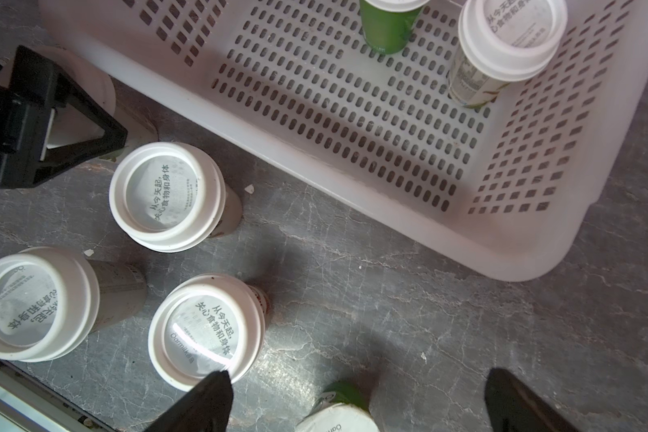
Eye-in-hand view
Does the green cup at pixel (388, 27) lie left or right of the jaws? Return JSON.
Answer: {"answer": "right"}
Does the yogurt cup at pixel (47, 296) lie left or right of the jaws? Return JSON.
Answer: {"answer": "left"}
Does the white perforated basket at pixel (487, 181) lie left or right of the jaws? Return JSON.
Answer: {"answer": "right"}
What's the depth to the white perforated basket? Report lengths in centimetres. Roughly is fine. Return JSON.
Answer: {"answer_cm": 24}
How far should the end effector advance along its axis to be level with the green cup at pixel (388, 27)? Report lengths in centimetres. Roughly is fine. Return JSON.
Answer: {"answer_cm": 21}
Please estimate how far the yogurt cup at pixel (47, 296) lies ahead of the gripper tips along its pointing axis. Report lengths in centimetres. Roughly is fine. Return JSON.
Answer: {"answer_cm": 8}
